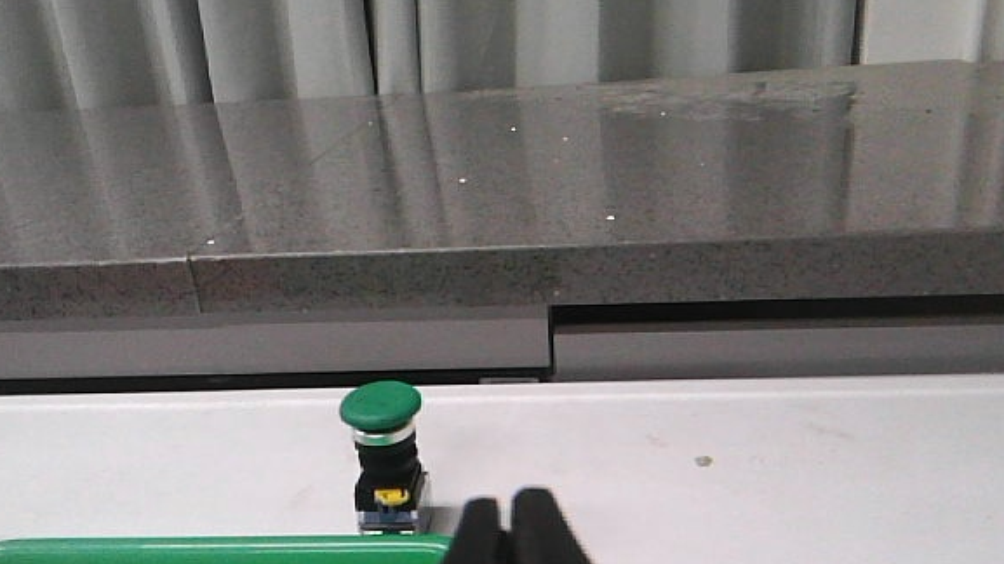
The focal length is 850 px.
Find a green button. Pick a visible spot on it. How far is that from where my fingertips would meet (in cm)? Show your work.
Where the fingertips would meet: at (522, 559), depth ~ 11.7 cm
Green button: at (380, 406), depth ~ 39.6 cm
Ahead = object depth - fingertip depth = 39.6 - 11.7 = 27.9 cm
Right of the fingertips ~ -5.9 cm
Down from the fingertips ~ 0.6 cm
Distance = sqrt(ahead**2 + right**2 + down**2) = sqrt(27.9**2 + (-5.9)**2 + 0.6**2) = 28.5 cm
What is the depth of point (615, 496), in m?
0.447
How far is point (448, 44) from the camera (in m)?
1.110
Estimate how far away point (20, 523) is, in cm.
46.8
